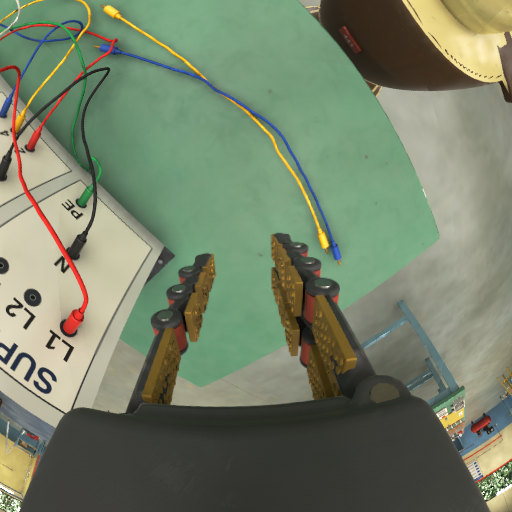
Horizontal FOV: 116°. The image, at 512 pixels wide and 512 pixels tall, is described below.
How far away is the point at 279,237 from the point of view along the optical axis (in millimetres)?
168

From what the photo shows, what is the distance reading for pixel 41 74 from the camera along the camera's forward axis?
0.226 meters

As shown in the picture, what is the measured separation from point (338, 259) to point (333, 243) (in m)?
0.032

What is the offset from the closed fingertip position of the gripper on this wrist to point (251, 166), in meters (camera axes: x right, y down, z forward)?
(0.002, -0.140, 0.176)

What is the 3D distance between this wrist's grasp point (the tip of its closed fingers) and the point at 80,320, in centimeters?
14.5

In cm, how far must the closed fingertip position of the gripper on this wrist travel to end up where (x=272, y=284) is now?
2.9

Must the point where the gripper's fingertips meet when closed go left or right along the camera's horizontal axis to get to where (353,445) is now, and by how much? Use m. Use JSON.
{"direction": "right", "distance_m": 0.027}

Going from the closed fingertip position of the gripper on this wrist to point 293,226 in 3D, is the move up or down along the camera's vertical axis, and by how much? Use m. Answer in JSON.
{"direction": "up", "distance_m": 0.060}

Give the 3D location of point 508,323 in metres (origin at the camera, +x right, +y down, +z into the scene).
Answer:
(3.529, 0.943, 2.168)

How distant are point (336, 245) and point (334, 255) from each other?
0.062ft

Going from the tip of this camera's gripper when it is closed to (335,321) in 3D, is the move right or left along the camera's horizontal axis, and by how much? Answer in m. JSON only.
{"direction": "right", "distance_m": 0.035}

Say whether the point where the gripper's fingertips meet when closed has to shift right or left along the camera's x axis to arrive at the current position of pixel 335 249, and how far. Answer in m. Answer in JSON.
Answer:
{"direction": "right", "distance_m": 0.141}

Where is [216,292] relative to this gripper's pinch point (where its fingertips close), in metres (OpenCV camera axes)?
(-0.063, 0.054, 0.285)

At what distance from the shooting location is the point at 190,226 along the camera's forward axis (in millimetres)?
386

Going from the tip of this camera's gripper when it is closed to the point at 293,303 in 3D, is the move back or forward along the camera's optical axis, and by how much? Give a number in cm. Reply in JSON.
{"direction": "back", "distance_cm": 5.5}

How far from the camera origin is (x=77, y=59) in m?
0.230

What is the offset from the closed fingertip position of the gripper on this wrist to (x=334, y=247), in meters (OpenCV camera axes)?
(0.138, -0.027, 0.236)

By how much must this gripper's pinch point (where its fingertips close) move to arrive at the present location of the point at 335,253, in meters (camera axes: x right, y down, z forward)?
(0.142, -0.017, 0.242)

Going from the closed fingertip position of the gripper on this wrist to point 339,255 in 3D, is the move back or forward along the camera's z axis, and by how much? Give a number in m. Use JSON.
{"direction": "forward", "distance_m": 0.245}
